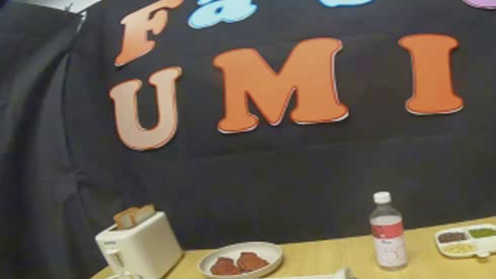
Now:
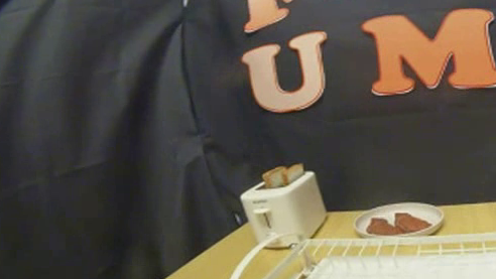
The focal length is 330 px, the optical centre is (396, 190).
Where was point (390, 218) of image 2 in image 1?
[235, 257]
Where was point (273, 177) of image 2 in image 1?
[123, 219]
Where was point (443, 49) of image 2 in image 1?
[286, 84]
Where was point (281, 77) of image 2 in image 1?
[141, 113]
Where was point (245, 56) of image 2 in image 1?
[112, 91]
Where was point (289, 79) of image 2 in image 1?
[148, 116]
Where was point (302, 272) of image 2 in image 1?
out of view
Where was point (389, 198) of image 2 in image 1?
[242, 236]
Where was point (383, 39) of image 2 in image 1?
[231, 74]
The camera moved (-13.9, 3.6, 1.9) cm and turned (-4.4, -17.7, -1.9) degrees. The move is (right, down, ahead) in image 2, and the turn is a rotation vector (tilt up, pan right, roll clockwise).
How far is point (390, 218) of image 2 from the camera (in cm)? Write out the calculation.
Same point in image 1: (235, 257)
Lens distortion: too large to triangulate
Depth ≈ 78.4 cm
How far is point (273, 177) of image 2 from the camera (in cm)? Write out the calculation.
Same point in image 1: (123, 219)
Lens distortion: too large to triangulate
Depth ≈ 67.2 cm
